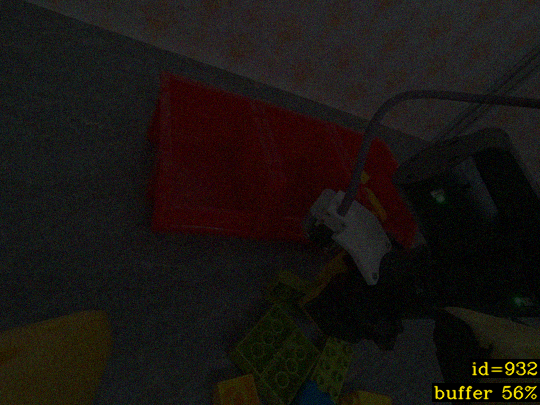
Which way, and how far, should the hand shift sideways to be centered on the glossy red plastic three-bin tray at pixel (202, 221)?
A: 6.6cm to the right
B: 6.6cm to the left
B

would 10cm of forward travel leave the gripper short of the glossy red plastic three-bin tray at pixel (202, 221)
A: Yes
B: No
A

